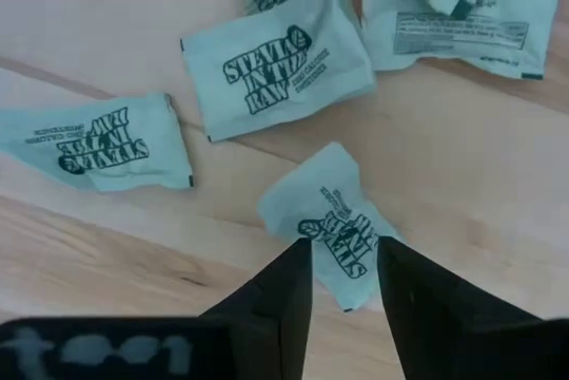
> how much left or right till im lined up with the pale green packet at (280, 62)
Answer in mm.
left: 22
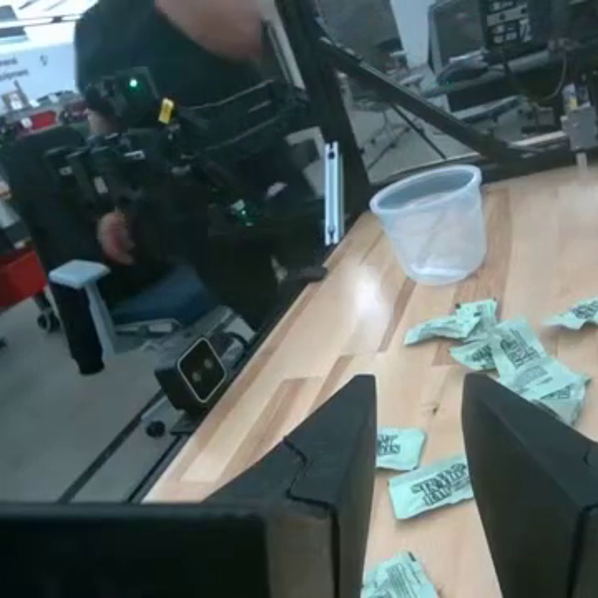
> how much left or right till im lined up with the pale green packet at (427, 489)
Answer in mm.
right: 21
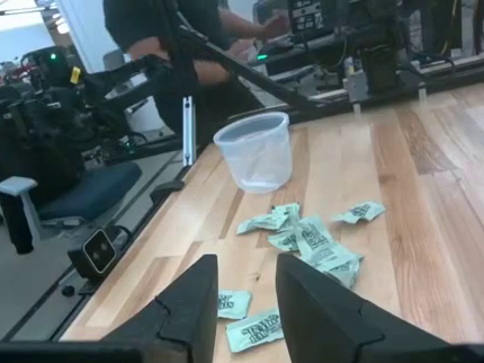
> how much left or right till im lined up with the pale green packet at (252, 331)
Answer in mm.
right: 21
